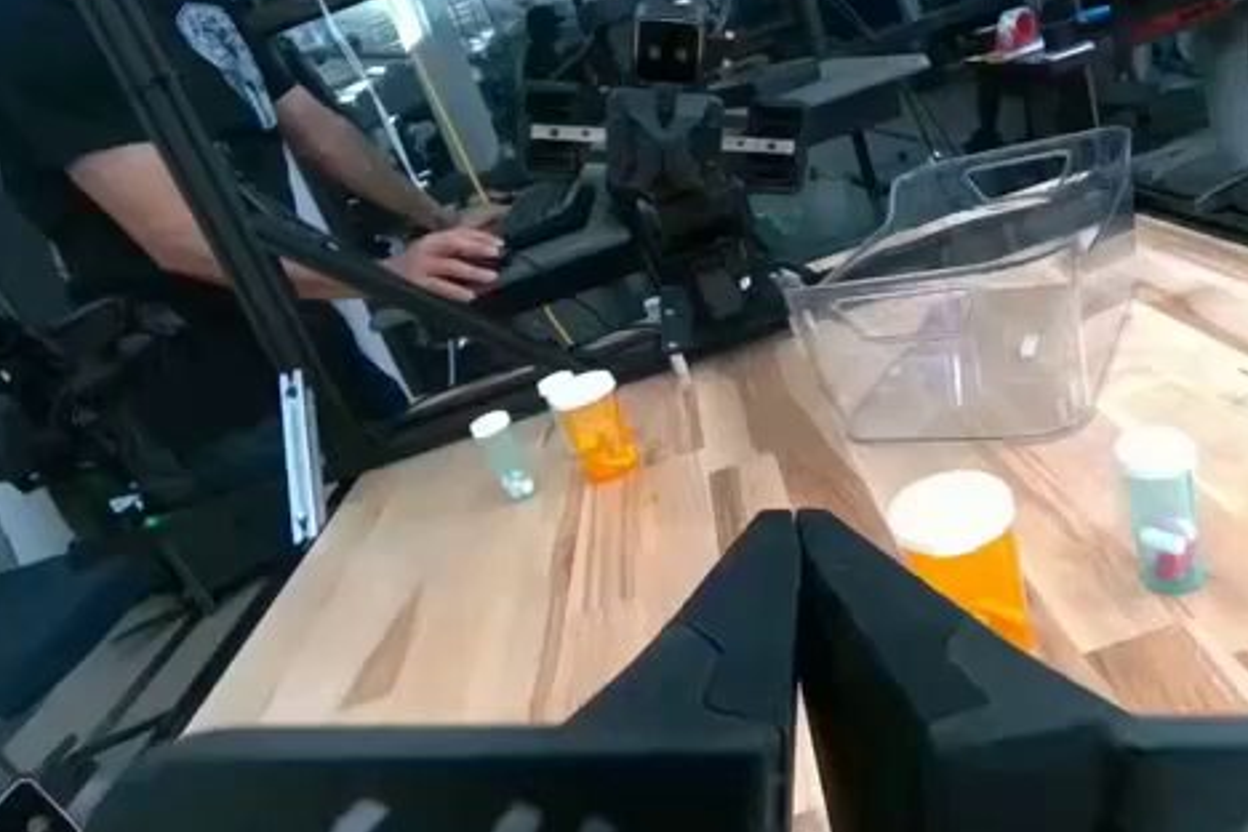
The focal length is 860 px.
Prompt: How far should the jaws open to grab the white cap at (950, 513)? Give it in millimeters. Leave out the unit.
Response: 45

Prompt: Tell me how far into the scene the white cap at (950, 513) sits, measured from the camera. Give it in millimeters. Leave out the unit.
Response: 318

